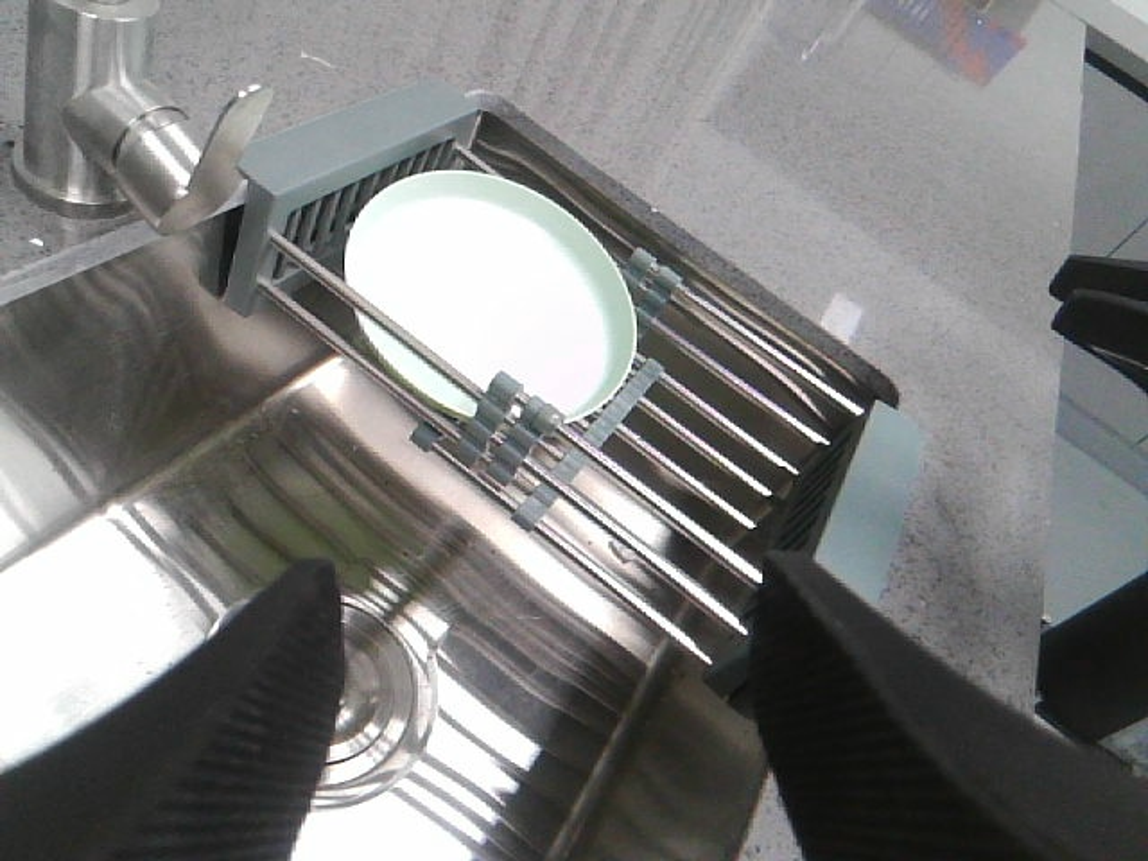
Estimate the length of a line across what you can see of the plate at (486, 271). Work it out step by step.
Actual size ≈ 18.5 cm
Endpoints: (384, 191), (622, 378)
Apparent size = √((622 - 384)² + (378 - 191)²) = 303 px
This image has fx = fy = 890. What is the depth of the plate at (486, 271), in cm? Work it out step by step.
Depth = focal length × actual size / apparent size = 890 × 18.5 / 303 = 54.3 cm
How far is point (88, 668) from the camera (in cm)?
46.3
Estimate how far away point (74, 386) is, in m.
0.432
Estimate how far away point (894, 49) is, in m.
1.091
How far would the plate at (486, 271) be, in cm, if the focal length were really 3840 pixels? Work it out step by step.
Depth = focal length × actual size / apparent size = 3840 × 18.5 / 303 = 234.5 cm
